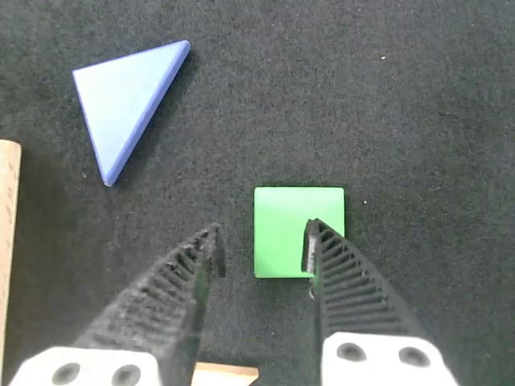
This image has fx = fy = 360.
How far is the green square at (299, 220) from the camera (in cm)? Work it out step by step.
Physical size ≈ 3.6 cm
Endpoints: (299, 186), (299, 277)
Size in pixels = 277 − 186 = 91 px
Distance = focal length × physical size ÷ size in pixels = 360 × 3.6 ÷ 91 = 14.2 cm
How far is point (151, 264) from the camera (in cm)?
14.9
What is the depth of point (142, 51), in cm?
15.7
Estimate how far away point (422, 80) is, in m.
0.157
